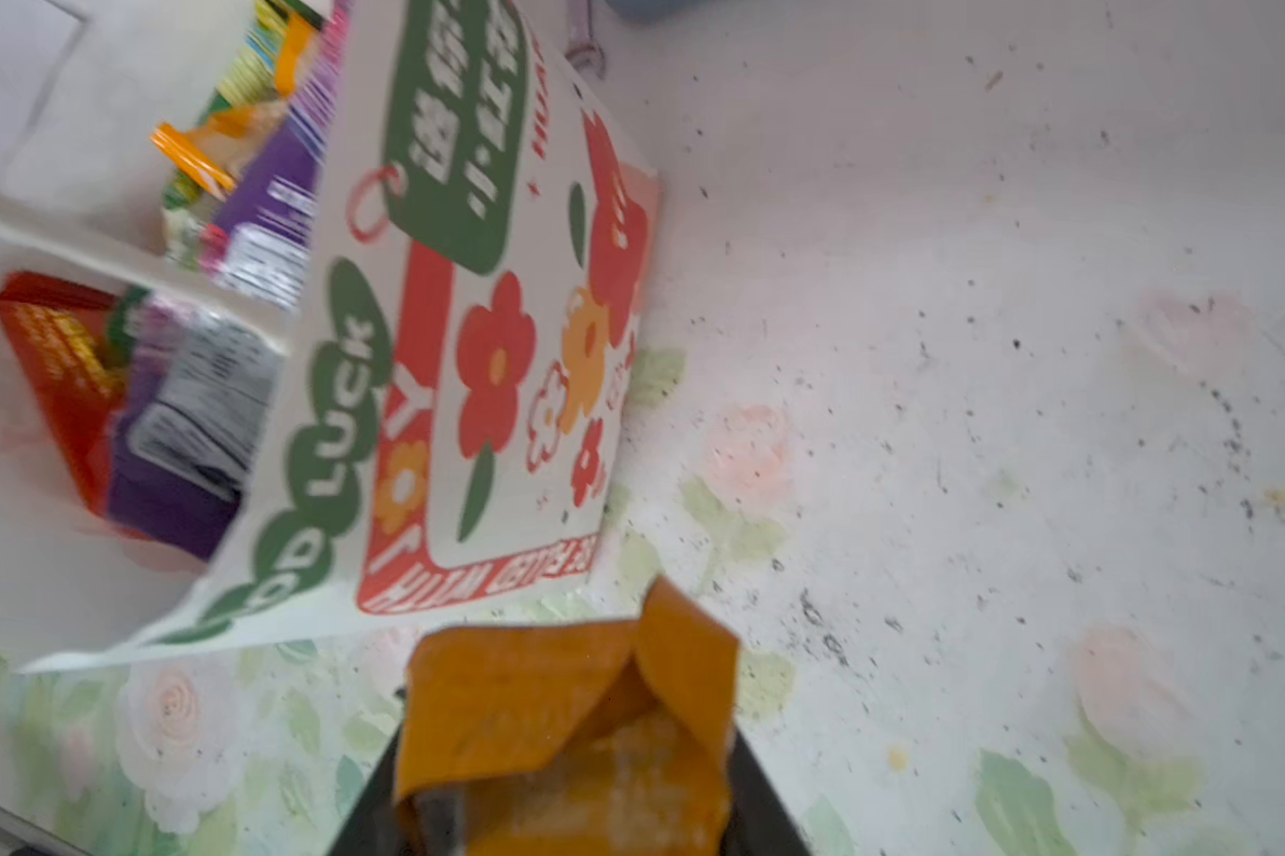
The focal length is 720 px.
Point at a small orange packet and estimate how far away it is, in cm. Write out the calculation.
Pixel: (562, 789)
Edge pixels: (397, 761), (726, 761)
Span in pixels = 726 − 397 = 329 px
Real span ≈ 3.0 cm
Depth = focal length × real span ÷ span in pixels = 720 × 3.0 ÷ 329 = 6.6 cm
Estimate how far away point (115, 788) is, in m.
0.474
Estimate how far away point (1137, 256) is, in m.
0.292
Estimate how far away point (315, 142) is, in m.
0.186
